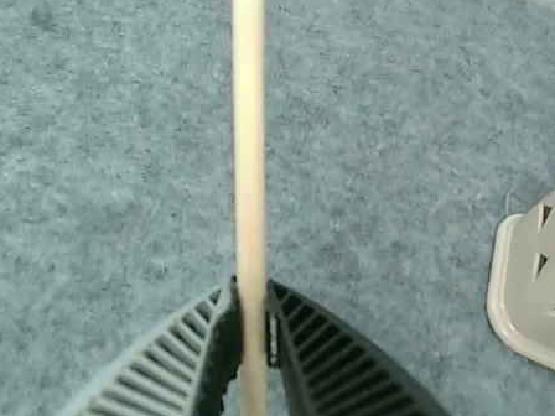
Q: Give me the depth of pixel x=321, y=43. (in millimeters)
A: About 287 mm.
Q: Under 40 mm from the camera, pixel x=125, y=398?
A: No.
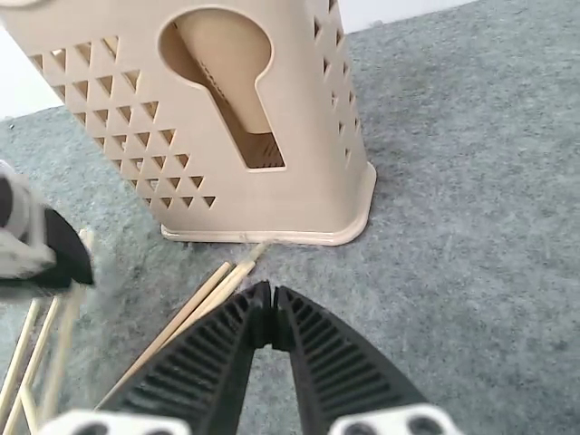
Q: Give me the depth of pixel x=420, y=331. (in millimeters)
A: About 194 mm.
Q: Under 400 mm from the camera, pixel x=471, y=92?
A: Yes.
